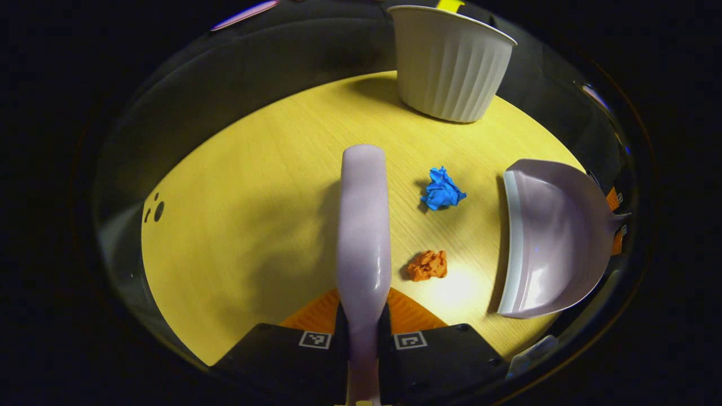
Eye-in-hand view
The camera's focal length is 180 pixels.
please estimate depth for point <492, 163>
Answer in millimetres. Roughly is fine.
196 mm

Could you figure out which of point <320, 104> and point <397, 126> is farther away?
point <320, 104>

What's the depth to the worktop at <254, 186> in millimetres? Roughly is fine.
191 mm

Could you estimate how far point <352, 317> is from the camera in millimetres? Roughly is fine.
86 mm

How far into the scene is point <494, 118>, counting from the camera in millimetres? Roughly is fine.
246 mm

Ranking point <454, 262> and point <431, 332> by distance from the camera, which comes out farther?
point <454, 262>

